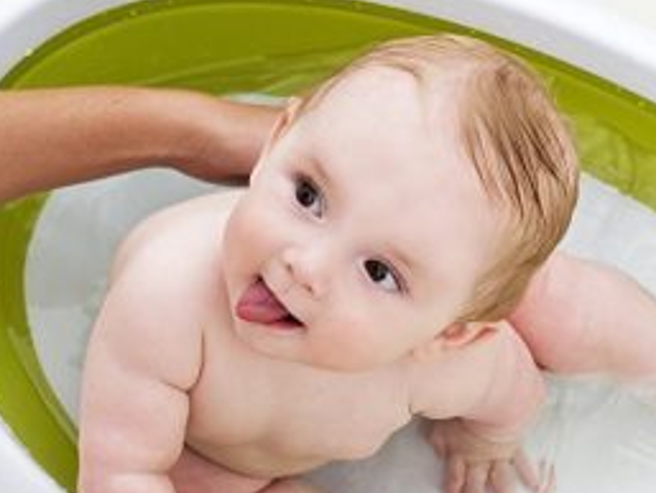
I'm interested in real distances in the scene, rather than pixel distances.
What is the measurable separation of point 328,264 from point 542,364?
320 mm

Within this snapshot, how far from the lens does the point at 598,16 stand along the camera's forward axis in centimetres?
139

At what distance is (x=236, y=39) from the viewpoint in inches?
56.7

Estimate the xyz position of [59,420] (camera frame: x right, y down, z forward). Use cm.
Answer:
(-17, 11, 129)

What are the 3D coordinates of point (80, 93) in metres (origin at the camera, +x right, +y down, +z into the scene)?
(-0.15, -0.10, 1.27)

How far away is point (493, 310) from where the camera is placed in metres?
1.11

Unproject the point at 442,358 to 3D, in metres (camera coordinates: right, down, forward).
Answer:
(0.07, 0.07, 1.21)

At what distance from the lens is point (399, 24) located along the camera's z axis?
1414 mm

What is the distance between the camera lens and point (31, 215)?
1.36 metres

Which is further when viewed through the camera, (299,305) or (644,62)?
(644,62)

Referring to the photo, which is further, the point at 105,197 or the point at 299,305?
the point at 105,197

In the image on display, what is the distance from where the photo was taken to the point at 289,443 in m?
1.21

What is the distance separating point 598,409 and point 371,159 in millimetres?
386

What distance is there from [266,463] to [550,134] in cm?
30

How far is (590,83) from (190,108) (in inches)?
11.8

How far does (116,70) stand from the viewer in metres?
1.43

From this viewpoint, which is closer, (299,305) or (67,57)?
(299,305)

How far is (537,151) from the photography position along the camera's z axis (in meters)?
1.05

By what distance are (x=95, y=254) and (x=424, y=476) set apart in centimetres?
27

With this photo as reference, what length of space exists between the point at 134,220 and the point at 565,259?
0.99 feet

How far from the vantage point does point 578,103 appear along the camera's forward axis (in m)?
1.42
